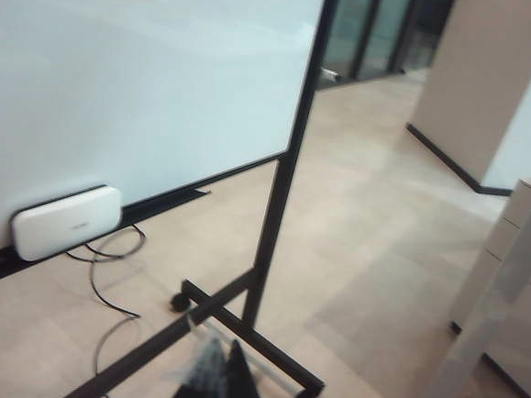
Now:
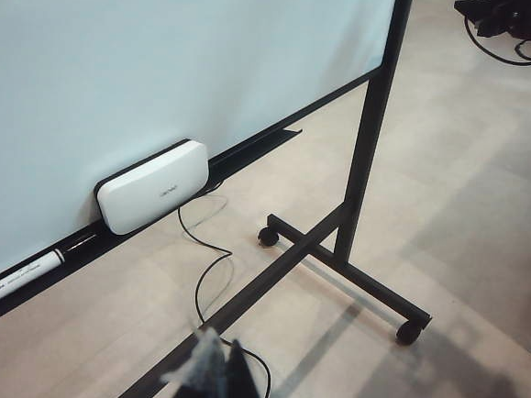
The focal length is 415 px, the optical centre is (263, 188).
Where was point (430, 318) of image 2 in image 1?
[323, 385]
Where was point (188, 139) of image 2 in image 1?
[105, 185]
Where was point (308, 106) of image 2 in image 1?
[219, 174]
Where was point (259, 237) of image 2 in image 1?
[171, 302]
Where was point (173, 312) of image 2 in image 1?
[69, 375]
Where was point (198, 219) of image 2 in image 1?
[110, 282]
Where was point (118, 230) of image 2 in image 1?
[26, 256]
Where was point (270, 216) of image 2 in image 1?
[184, 282]
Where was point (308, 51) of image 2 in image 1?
[221, 128]
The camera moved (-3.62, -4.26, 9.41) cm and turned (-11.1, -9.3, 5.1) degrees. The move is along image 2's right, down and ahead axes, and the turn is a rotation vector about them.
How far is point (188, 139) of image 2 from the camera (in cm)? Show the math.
Match in image 1: (105, 185)
Lens distortion: small
Corrected for the turn = (105, 185) rotated by (11.1, 9.3, -5.1) degrees = (173, 116)
Disparity in y = 116 − 139 = -23 px
Pixels from centre = 116 − 188 = -72 px
Depth = (focal length × move down − pixels from centre × move ahead) / disparity = (415 × (-4.26) − (-72) × 9.41) / (-23) = (-1767.9 − (-677.52)) / (-23) = -1090.38 / (-23) = 47.4 cm
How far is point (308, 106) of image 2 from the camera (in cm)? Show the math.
Match in image 1: (219, 174)
Lens distortion: small
Corrected for the turn = (219, 174) rotated by (11.1, 9.3, -5.1) degrees = (282, 93)
Disparity in x = 282 − 308 = -26 px
Pixels from centre = 282 − 263 = 19 px
Depth = (focal length × move right − pixels from centre × move ahead) / disparity = (415 × (-3.62) − 19 × 9.41) / (-26) = (-1502.3 − 178.79) / (-26) = -1681.09 / (-26) = 64.7 cm
